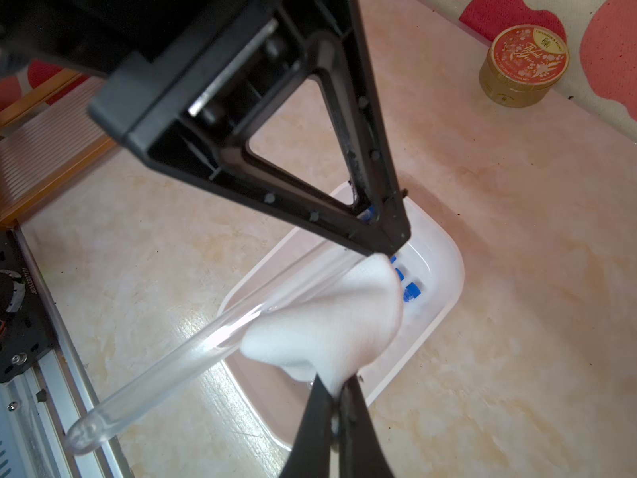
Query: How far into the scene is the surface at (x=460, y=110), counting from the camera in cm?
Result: 37.4 centimetres
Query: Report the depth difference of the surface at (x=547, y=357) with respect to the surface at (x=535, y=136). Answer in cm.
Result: -6.7 centimetres
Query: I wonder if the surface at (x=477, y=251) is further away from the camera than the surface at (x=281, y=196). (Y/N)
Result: Y
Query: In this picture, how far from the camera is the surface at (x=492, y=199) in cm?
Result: 33.5 centimetres
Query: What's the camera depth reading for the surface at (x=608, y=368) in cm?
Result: 27.2 centimetres
